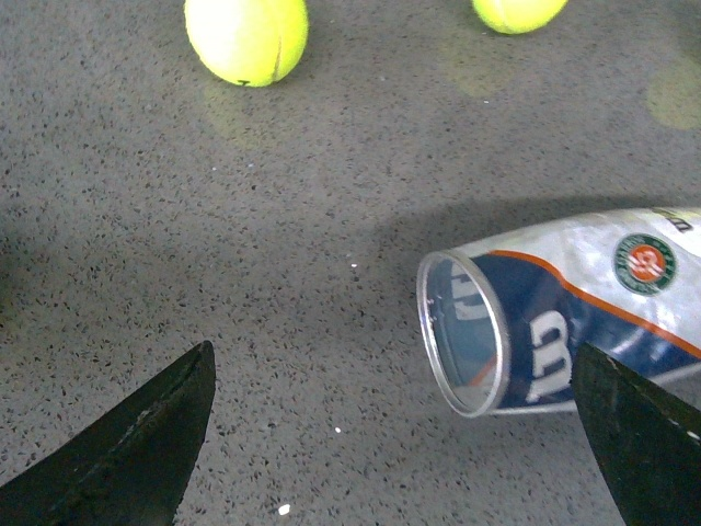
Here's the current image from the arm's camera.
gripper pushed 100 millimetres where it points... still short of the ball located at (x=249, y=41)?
yep
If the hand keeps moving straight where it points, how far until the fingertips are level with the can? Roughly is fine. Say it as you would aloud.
sixty-nine millimetres
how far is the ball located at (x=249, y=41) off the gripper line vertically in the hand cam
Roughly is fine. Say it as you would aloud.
up fifty-nine millimetres
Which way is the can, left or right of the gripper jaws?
right
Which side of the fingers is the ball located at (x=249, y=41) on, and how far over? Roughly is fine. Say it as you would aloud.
left sixty millimetres
